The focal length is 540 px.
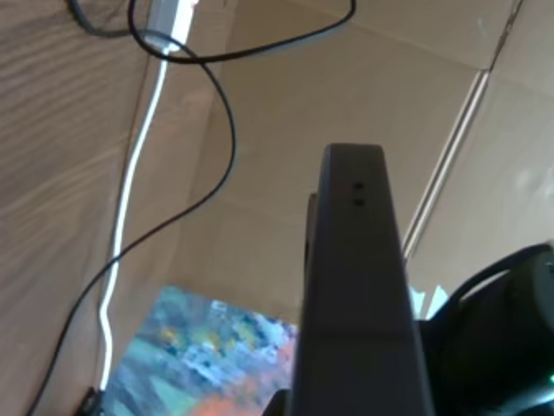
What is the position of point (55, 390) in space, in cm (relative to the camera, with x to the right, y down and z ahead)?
(-22.2, 18.4, 54.7)

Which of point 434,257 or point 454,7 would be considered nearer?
point 454,7

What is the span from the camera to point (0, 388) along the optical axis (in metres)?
0.411

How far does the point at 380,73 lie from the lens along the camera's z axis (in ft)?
3.033

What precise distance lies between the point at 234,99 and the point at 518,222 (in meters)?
0.587

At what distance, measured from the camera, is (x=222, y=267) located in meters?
1.089

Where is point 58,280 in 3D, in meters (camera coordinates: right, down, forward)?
(-0.183, 0.061, 0.463)

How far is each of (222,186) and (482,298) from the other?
829 millimetres

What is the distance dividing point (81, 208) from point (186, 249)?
24.45 inches

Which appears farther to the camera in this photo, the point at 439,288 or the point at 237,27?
the point at 439,288

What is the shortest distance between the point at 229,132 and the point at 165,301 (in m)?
0.393

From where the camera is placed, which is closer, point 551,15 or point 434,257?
point 551,15

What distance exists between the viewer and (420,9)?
88.2 centimetres

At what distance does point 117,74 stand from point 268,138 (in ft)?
1.782

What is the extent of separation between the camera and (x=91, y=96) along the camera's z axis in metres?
0.415

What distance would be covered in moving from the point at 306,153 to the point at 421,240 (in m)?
0.284

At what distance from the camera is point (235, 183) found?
3.354 feet

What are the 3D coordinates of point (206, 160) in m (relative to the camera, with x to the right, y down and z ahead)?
(-0.129, -0.088, 1.010)

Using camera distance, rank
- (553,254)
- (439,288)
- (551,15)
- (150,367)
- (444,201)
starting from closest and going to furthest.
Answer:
1. (553,254)
2. (551,15)
3. (444,201)
4. (439,288)
5. (150,367)

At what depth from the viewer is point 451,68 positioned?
91.0 cm

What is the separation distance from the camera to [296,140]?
982mm

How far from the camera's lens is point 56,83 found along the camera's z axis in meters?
0.352

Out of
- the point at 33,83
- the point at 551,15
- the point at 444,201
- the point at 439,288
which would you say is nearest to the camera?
the point at 33,83
